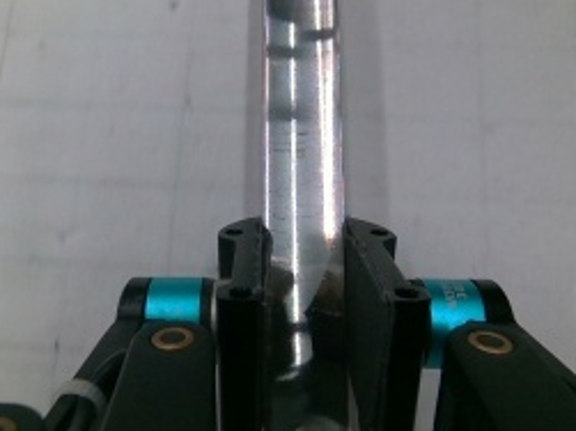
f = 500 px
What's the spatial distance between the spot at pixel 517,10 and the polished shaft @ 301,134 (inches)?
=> 2.9 inches
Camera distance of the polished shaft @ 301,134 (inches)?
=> 3.8 inches
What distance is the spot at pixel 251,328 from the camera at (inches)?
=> 2.7 inches
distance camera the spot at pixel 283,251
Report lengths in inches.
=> 3.6 inches
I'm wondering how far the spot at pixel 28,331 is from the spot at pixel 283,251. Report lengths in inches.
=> 2.5 inches
